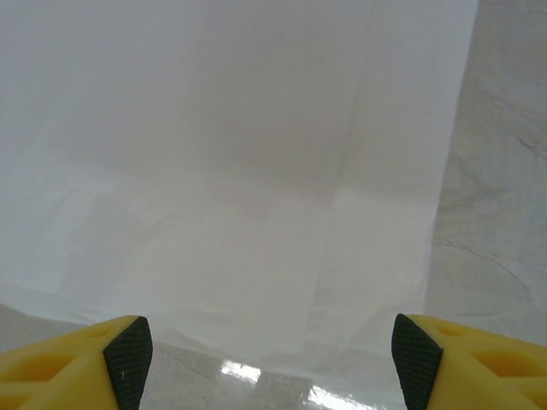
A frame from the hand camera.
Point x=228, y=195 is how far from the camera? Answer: approximately 0.140 metres
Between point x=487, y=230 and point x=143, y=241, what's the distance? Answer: approximately 0.177 metres
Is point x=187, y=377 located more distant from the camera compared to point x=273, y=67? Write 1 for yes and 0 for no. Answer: 1
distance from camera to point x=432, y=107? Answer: approximately 0.129 metres
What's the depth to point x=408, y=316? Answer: approximately 0.085 metres
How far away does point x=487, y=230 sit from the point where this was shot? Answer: approximately 0.181 metres
